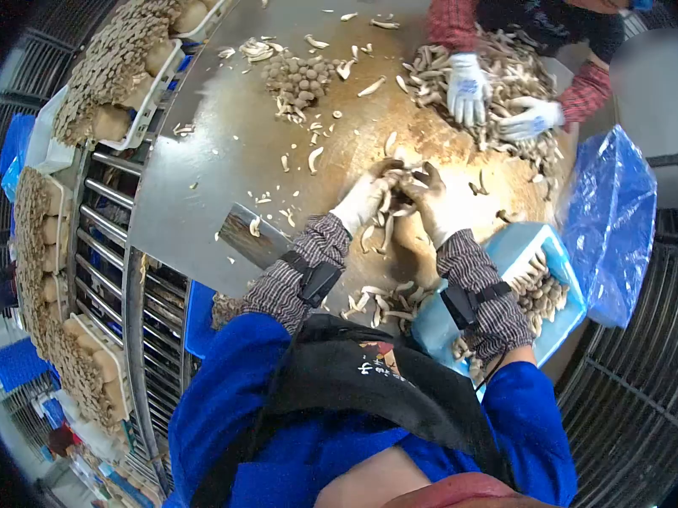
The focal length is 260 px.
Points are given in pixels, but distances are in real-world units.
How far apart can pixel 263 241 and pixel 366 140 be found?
35.3 cm

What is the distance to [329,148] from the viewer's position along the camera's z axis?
1.943 feet

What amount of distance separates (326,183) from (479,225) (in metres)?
0.40

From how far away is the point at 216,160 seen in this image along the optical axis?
0.61 metres

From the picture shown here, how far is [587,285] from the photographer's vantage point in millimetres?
449

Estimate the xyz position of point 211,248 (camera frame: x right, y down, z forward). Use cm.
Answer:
(-34.3, -1.5, 63.7)

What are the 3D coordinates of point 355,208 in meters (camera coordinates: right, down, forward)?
(0.028, -0.079, 0.448)

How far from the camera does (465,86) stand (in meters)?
0.45

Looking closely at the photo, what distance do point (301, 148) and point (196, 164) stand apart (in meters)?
0.30

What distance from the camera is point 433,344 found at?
0.50m

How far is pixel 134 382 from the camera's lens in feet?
2.60

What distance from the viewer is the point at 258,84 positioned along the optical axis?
578 mm

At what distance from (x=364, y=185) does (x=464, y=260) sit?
21.7cm

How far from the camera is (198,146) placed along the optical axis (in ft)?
1.99

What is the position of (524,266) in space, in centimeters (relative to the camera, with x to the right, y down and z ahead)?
(42.3, 2.8, 48.1)

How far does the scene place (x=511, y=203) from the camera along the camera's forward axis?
0.58 meters
